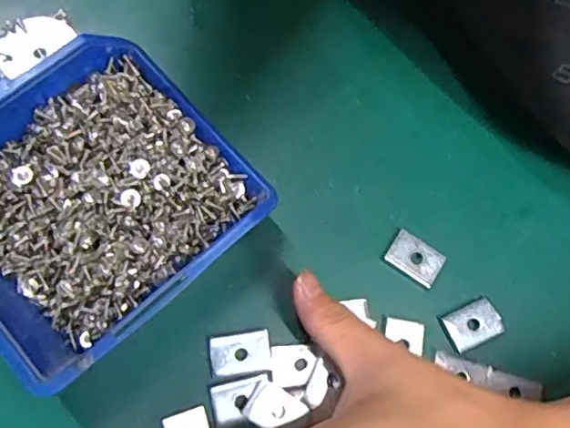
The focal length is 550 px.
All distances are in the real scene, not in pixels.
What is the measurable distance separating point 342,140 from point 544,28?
0.111 metres

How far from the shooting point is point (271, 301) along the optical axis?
10.91 inches

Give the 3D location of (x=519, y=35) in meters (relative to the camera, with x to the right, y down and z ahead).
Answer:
(0.106, -0.081, 0.250)

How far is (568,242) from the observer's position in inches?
11.70

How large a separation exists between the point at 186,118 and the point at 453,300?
0.530ft

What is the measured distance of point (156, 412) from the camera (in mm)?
257

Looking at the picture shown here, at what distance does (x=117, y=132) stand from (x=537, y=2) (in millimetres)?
187

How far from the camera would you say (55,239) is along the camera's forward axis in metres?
0.242

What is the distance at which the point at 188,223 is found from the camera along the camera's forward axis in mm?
237

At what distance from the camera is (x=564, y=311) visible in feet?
0.947

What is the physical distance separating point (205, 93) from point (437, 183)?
0.136m

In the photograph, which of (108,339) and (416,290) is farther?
(416,290)

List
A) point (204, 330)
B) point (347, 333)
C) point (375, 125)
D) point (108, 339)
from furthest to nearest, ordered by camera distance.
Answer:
point (375, 125) → point (204, 330) → point (347, 333) → point (108, 339)

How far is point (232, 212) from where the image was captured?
0.244 meters

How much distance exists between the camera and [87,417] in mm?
253

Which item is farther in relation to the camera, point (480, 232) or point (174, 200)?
point (480, 232)

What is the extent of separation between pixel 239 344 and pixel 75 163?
0.114 m

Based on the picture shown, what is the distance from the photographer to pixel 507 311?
28.5 cm

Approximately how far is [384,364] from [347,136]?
132mm

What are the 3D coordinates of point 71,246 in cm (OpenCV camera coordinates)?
(-9.3, 1.4, 24.1)

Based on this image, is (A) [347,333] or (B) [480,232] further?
(B) [480,232]

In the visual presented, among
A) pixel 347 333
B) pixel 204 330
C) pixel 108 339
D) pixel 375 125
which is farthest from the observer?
pixel 375 125

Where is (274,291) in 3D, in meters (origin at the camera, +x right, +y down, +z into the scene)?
(-0.005, 0.039, 0.279)
